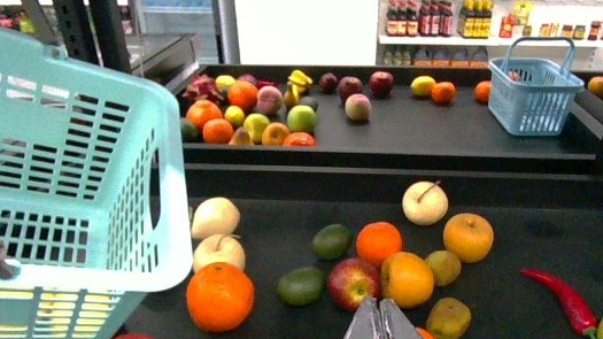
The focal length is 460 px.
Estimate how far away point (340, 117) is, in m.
1.392
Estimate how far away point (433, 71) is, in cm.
164.4
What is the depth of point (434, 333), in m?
0.633
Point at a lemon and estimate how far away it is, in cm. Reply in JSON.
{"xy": [422, 85], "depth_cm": 155.1}
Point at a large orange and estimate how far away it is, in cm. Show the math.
Pixel: (219, 292)
Opposite edges: (220, 262), (220, 331)
Apparent size = 331 - 262 = 69 px
Real size ≈ 9.8 cm
Depth = focal length * real size / apparent size = 460 * 9.8 / 69 = 65.3 cm
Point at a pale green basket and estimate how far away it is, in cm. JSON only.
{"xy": [72, 137], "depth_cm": 53.2}
